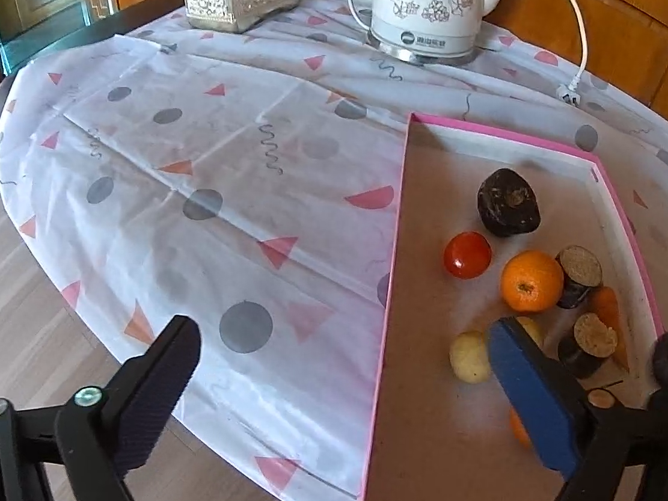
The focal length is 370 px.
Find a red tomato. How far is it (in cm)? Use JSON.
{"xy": [468, 254], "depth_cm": 21.1}
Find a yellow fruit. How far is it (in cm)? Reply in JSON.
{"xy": [468, 351], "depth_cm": 17.1}
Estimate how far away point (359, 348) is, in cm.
19.2
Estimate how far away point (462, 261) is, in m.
0.211
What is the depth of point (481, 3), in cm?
39.6
